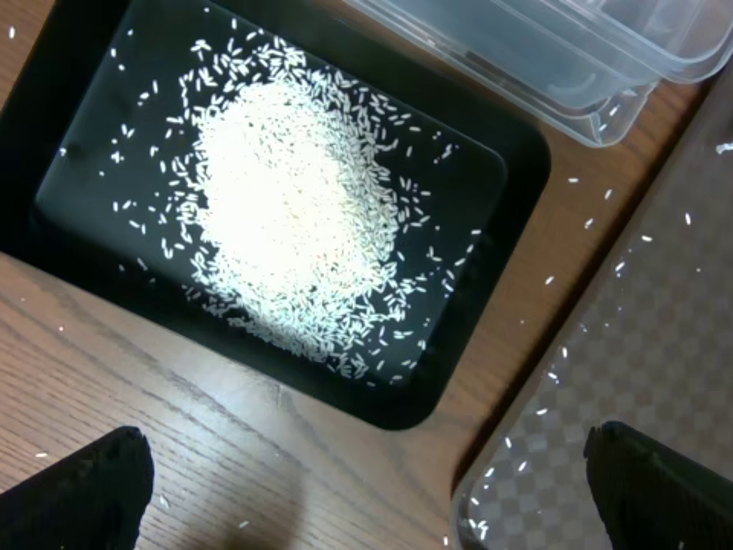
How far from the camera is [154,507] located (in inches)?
11.90

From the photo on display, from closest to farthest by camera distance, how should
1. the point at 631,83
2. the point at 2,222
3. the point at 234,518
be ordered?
1. the point at 631,83
2. the point at 2,222
3. the point at 234,518

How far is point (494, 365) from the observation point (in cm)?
31.4

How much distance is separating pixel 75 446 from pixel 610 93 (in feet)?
1.228

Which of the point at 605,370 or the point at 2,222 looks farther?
the point at 605,370

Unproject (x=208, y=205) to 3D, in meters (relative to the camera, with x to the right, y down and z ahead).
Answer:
(-0.094, -0.041, 0.295)

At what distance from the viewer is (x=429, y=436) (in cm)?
31.2

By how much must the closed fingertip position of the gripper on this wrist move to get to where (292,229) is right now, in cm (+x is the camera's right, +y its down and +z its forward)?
(-4.3, -6.1, 20.3)

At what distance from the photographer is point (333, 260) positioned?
301mm

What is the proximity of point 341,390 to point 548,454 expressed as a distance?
141 millimetres

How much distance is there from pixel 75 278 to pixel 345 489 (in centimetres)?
20.6

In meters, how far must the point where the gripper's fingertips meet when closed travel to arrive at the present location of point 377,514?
0.247

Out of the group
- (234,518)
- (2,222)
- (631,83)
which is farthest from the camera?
(234,518)

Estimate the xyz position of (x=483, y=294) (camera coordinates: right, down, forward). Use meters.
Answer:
(0.069, 0.011, 0.293)

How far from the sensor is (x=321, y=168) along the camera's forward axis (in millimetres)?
298

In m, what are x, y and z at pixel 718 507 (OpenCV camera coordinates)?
(0.043, 0.029, 0.060)

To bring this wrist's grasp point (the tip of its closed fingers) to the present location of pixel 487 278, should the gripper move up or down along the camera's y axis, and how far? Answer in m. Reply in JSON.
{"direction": "up", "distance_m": 0.032}

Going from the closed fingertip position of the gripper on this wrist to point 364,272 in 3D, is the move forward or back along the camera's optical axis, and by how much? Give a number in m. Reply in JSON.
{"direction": "forward", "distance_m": 0.207}

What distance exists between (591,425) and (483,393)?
0.245 ft

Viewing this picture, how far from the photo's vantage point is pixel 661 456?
7.4 centimetres

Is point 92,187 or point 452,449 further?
point 452,449

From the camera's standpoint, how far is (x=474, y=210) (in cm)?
30.7

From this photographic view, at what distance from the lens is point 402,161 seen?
30.2cm

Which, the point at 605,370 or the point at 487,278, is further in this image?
the point at 605,370

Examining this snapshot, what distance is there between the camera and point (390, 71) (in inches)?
11.62

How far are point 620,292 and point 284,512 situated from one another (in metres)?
0.254

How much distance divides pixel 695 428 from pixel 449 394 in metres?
0.167
